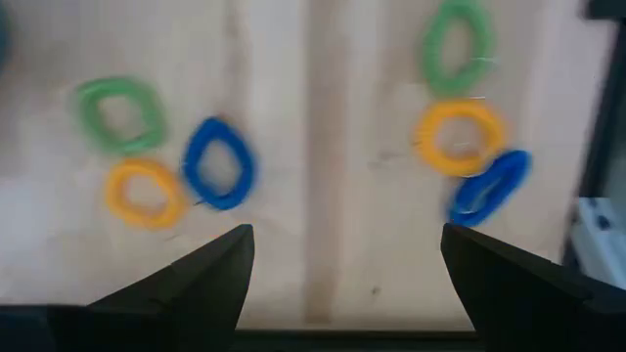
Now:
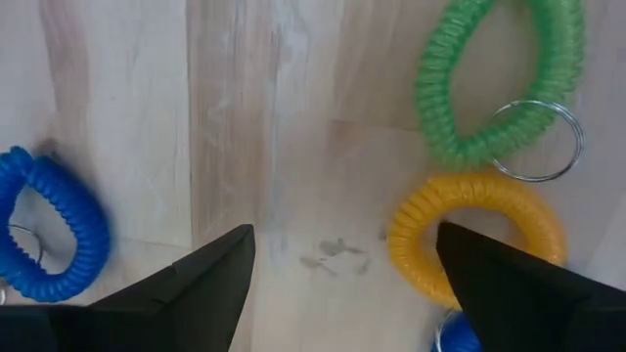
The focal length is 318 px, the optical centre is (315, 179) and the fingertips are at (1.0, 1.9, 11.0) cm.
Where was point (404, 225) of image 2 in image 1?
[422, 137]
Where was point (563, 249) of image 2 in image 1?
[504, 136]
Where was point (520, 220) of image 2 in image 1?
[481, 120]
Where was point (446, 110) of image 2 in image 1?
[438, 66]
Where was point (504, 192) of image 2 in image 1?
[471, 108]
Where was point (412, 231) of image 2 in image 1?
[426, 139]
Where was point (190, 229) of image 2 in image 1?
[302, 156]
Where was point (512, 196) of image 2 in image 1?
[475, 107]
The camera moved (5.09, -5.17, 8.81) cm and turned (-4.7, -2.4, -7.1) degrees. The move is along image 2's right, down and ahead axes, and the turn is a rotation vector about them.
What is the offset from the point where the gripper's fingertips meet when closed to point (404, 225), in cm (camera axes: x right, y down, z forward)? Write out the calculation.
Same point in image 1: (422, 137)
Lens distortion: small
Corrected for the turn = (422, 137) rotated by (4.7, 2.4, 7.1) degrees = (445, 124)
Disparity in y = 124 − 225 = -101 px
Pixels from centre = 124 − 179 = -55 px
Depth = (focal length × move down − pixels from centre × move ahead) ÷ disparity = (318 × (-5.17) − (-55) × 8.81) ÷ (-101) = (-1644.06 − (-484.55)) ÷ (-101) = -1159.51 ÷ (-101) = 11.5 cm
Right of the camera = (x − centre x) × depth ÷ focal length = (404 − 315) × 11.5 ÷ 318 = 3.2 cm
Down from the camera = (y − centre y) × depth ÷ focal length = (225 − 179) × 11.5 ÷ 318 = 1.7 cm
From the fingertips = (right, down, depth) − fingertips = (3.2, 1.7, 11.5) − (1.0, 1.9, 11.0) = (2.2, -0.2, 0.5) cm
Would the fingertips close on that exact spot? maybe
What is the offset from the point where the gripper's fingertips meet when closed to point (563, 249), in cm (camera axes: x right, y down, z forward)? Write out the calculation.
Same point in image 1: (504, 136)
Lens distortion: small
Corrected for the turn = (504, 136) rotated by (4.7, 2.4, 7.1) degrees = (531, 133)
Disparity in y = 133 − 249 = -116 px
Pixels from centre = 133 − 179 = -46 px
Depth = (focal length × move down − pixels from centre × move ahead) ÷ disparity = (318 × (-5.17) − (-46) × 8.81) ÷ (-116) = (-1644.06 − (-405.26)) ÷ (-116) = -1238.8 ÷ (-116) = 10.7 cm
Right of the camera ≈ 8.5 cm
Down from the camera ≈ 2.4 cm
From the fingertips = (right, down, depth) − fingertips = (8.5, 2.4, 10.7) − (1.0, 1.9, 11.0) = (7.5, 0.5, -0.3) cm
Would the fingertips close on that exact spot? no
